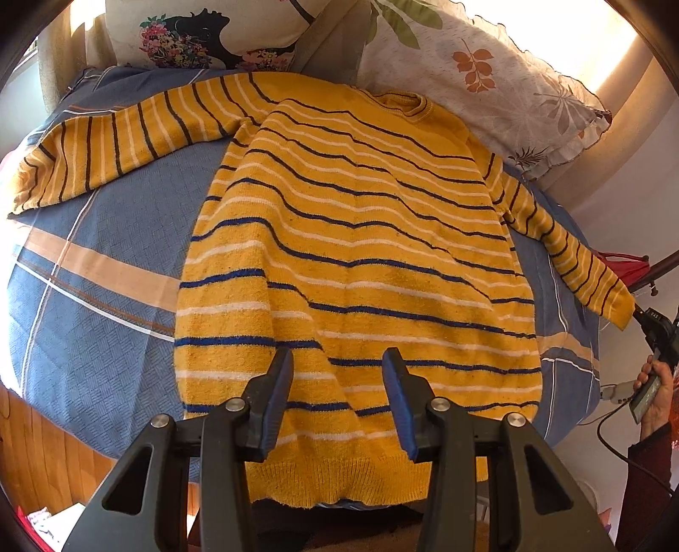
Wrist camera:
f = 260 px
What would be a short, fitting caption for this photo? Striped yellow sweater laid on a bed
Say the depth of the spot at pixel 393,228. 225 mm
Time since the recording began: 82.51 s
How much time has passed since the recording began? 82.51 s
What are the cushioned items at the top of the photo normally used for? They are used to support the head while resting or sleeping.
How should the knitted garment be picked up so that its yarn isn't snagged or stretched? Gently, supporting its weight
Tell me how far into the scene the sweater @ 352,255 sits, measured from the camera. 213 mm
